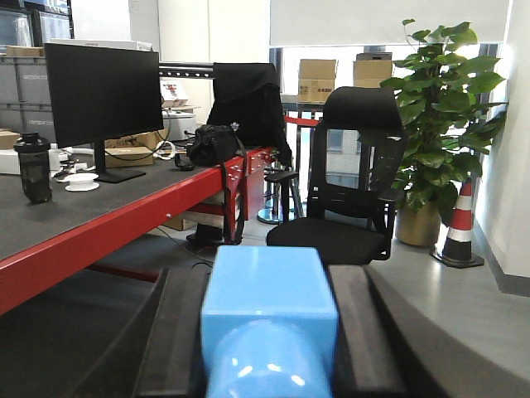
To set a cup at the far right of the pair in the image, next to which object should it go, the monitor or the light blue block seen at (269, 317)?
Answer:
The light blue block
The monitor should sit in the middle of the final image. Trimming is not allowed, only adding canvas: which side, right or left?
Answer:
Left
